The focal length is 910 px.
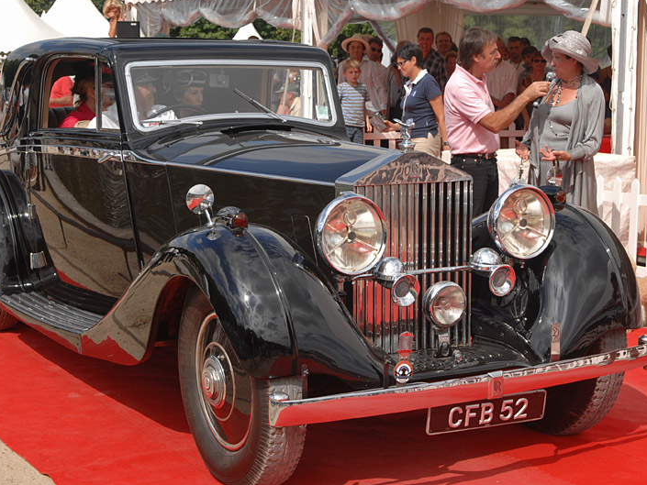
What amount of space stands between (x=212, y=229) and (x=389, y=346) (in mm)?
854

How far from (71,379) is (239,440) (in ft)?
5.99

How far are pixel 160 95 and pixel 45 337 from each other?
1938 mm

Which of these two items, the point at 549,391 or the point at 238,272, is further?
the point at 549,391

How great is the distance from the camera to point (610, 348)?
12.7 feet

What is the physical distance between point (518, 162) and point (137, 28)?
318 centimetres

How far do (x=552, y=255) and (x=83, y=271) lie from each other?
260 cm

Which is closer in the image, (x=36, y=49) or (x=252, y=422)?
(x=252, y=422)

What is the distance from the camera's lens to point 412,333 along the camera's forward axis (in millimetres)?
3561

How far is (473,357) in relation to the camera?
12.0ft

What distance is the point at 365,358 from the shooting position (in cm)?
329

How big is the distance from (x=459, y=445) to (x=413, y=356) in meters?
0.60

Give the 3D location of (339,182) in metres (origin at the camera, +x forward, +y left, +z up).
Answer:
(3.57, -0.06, 0.23)

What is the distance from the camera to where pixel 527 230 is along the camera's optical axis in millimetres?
3820

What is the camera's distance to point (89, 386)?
481 cm

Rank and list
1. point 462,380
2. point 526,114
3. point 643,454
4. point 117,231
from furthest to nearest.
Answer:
1. point 526,114
2. point 117,231
3. point 643,454
4. point 462,380

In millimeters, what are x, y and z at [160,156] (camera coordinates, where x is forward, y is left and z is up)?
(4390, 784, 415)

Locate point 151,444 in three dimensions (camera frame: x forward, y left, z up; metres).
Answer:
(3.98, 0.74, -0.87)

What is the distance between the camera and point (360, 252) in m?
3.45

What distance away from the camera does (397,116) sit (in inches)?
466

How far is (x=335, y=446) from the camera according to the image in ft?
13.0

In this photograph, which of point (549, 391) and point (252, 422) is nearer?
point (252, 422)

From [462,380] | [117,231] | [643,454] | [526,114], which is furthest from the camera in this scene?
[526,114]
